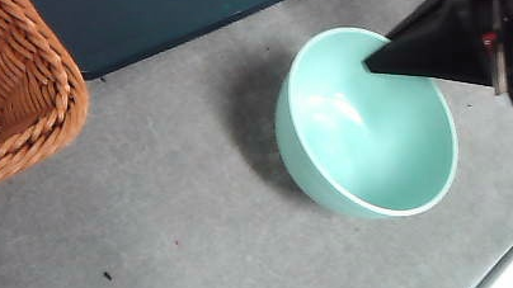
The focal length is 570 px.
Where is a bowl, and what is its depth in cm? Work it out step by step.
Pixel: (372, 144)
Edges: (276, 123), (453, 123)
Span in pixels = 453 - 276 = 177 px
Real span ≈ 11.6 cm
Distance from the camera = focal length * real span / span in pixels = 570 * 11.6 / 177 = 37.4 cm
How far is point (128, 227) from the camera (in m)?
0.330
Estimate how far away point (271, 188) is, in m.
0.378
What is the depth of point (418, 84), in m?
0.381
